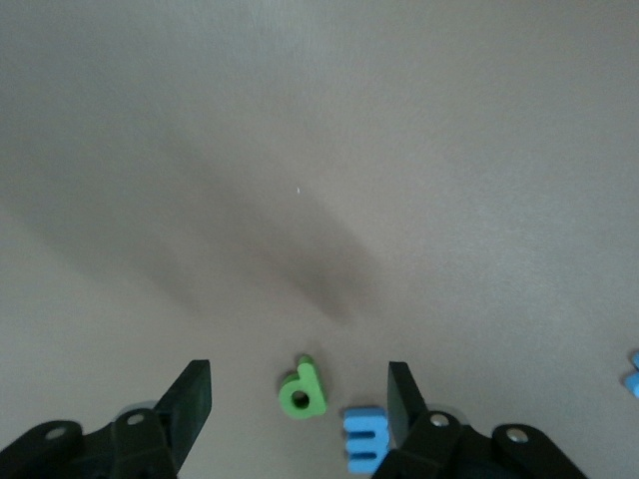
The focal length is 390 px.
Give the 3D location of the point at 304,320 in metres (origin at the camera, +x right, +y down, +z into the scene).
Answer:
(-0.010, 0.041, 0.208)

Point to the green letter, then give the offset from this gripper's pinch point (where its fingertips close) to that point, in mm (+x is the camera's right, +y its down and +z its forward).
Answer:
[303, 390], offset (0, 16, 41)

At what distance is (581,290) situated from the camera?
194 millimetres

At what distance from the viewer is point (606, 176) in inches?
7.13

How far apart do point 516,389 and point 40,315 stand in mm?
270

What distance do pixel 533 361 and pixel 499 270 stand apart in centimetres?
5.5

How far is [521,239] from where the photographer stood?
0.190 metres

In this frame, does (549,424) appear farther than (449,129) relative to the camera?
Yes

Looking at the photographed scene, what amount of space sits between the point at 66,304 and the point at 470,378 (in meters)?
0.229

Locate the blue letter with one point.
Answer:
[364, 440]

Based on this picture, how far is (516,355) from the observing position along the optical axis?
20.4 cm

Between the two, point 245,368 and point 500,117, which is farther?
point 245,368

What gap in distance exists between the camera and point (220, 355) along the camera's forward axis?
21.6 cm

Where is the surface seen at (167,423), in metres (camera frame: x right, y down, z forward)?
(-0.048, 0.055, 0.117)

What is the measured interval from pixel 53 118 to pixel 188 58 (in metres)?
0.077

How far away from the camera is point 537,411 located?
210mm

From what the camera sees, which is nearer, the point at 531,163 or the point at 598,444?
the point at 531,163

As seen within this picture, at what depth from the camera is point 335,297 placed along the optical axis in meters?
0.204

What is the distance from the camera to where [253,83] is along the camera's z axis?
183 mm
